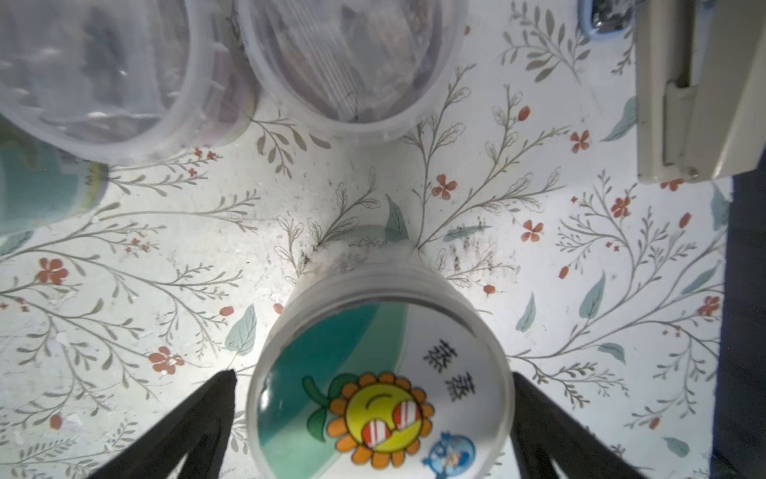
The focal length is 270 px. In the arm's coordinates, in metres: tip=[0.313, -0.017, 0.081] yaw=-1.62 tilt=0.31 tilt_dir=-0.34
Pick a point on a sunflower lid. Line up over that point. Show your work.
Sunflower lid: at (382, 397)
Where the gripper would land: (374, 389)
Offset right in the picture ≈ 0.000 m
Offset up in the picture ≈ 0.011 m (as if seen from straight overhead; perspective puts the point's pixel below the landing spot)
Picture right, in the arm's axes = (cos(yaw), sin(yaw)) = (cos(-1.62), sin(-1.62)) = (-0.049, -0.999)
Picture up, in the arm's axes = (-sin(yaw), cos(yaw)) = (0.999, -0.049)
Move = offset right × picture right + offset up × picture up = 0.000 × (-0.049, -0.999) + 0.011 × (0.999, -0.049) = (0.011, -0.001) m
Target = tip + move = (0.313, -0.017) + (0.011, -0.001) = (0.324, -0.018) m
Length of the move = √(0.011² + (-0.001)²) = 0.011 m
Already lined up (within 0.02 m)? 0.011 < 0.02, so yes
